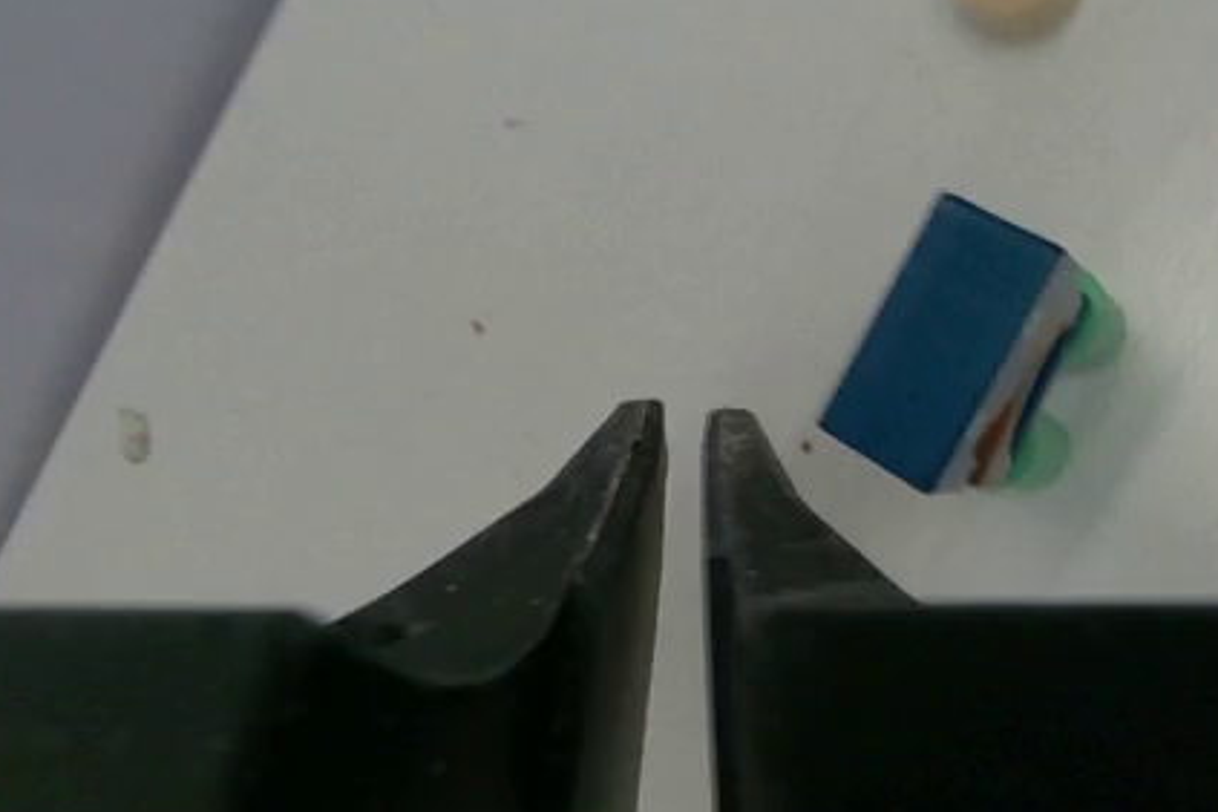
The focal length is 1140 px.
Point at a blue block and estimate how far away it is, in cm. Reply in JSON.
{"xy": [943, 341], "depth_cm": 24.1}
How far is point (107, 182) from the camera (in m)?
0.567
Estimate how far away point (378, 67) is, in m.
0.540
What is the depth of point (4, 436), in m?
0.592
